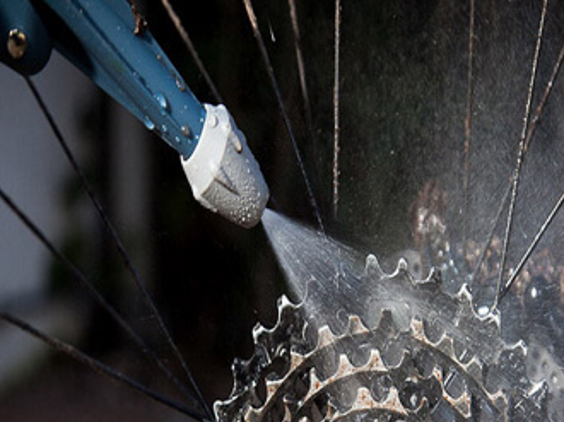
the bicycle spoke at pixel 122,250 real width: 0.2 cm.
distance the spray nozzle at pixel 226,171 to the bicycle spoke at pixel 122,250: 6.5 cm.
